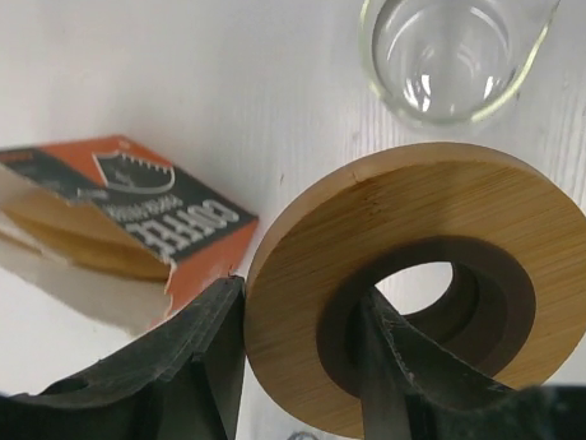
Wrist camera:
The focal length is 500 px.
Euclidean distance the surface at (285, 260) to the surface at (28, 101): 38.3 centimeters
the surface at (450, 83) depth value: 32.3 centimeters
farther from camera (the surface at (536, 359) vs the surface at (404, 259)): the surface at (536, 359)
the surface at (450, 83)–the surface at (577, 32) distance: 8.0 centimeters
the surface at (315, 324) distance from viewpoint: 13.2 centimeters
